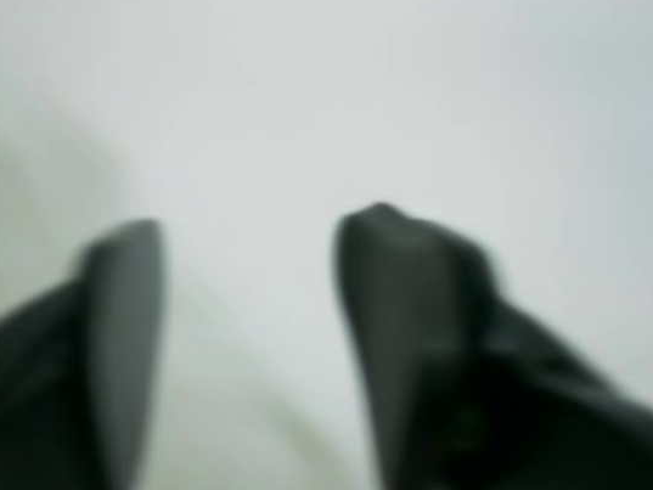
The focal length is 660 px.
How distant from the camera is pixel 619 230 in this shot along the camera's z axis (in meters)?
0.26

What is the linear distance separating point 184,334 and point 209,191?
0.211 ft

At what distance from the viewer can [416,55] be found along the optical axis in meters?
0.29

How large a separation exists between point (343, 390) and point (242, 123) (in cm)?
12.6

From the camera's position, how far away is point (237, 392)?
0.27 m

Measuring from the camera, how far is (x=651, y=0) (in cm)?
28.1

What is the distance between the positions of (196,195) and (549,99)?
0.15m

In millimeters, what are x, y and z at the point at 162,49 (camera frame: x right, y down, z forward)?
(-77, -91, 313)

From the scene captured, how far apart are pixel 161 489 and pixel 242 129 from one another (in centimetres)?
15.8

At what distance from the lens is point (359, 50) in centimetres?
29.6

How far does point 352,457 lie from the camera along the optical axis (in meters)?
0.25

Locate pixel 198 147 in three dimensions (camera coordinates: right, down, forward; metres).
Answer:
(-0.058, -0.043, 0.298)

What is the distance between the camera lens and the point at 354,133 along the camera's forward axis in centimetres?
28.9

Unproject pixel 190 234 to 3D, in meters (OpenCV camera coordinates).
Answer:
(-0.060, -0.004, 0.289)

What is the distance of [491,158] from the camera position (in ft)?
0.91

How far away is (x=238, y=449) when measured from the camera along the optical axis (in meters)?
0.26

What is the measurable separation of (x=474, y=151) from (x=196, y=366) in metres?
0.14

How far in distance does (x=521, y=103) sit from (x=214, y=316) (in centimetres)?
15.3
